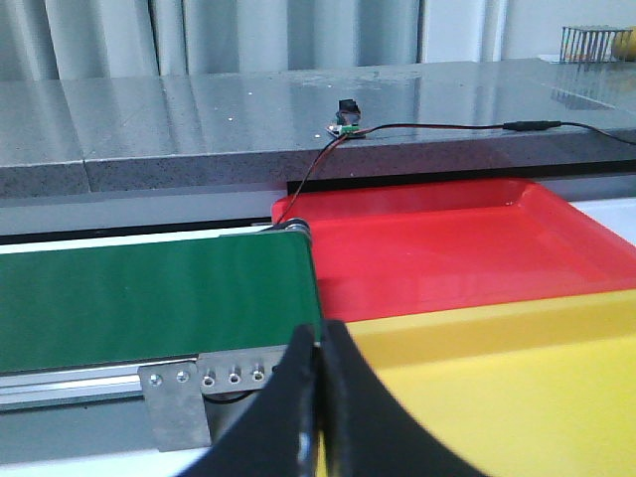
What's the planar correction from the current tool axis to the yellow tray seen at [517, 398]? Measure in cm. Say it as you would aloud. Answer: Right by thirteen centimetres and down by sixteen centimetres
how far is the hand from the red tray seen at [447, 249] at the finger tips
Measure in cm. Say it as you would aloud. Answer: Forty-three centimetres
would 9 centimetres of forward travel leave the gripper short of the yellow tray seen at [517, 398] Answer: Yep
